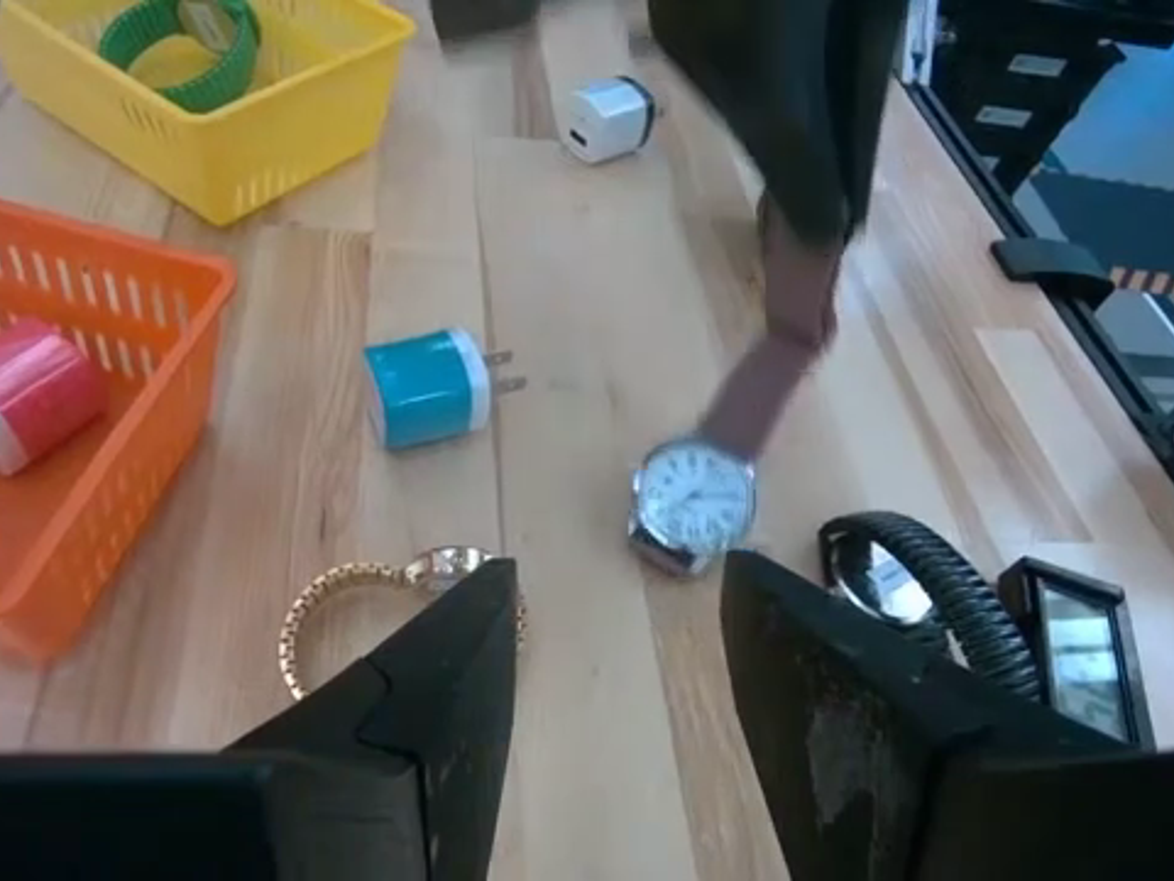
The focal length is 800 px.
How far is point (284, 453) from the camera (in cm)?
25.3
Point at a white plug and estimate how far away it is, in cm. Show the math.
Location: (612, 111)
Opposite edges: (560, 134), (653, 103)
Span in the image = √((653 - 560)² + (134 - 103)²) = 98 px
Real span ≈ 4.6 cm
Distance = focal length × real span / span in the image = 800 × 4.6 / 98 = 37.6 cm
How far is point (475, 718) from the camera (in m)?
0.073
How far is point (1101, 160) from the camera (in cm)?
221.7
